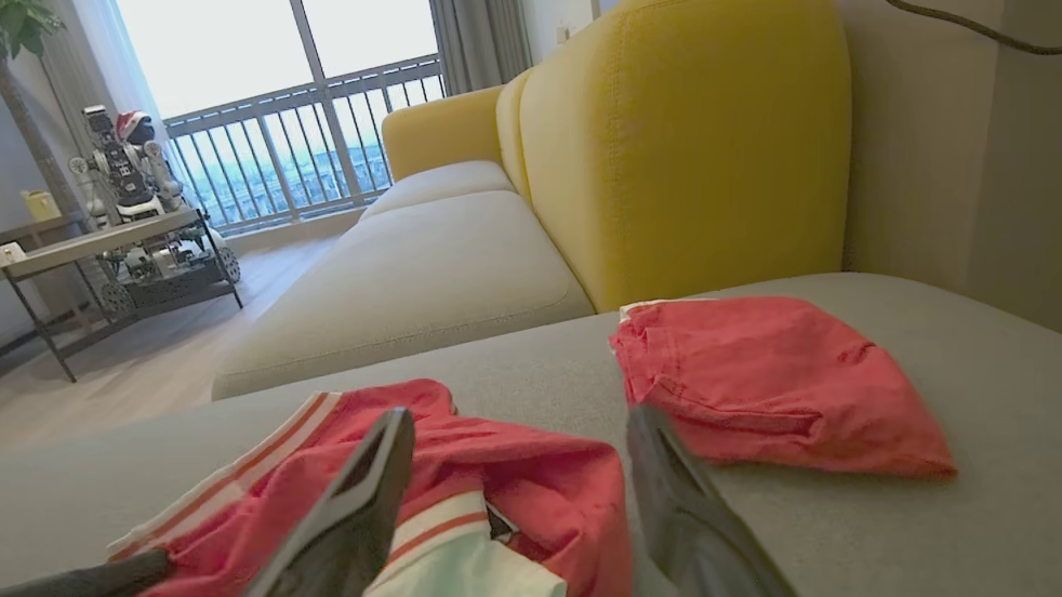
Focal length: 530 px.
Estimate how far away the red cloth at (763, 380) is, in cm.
26.9
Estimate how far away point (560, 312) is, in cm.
73.8
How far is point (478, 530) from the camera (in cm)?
20.7
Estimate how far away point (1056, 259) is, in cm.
50.4
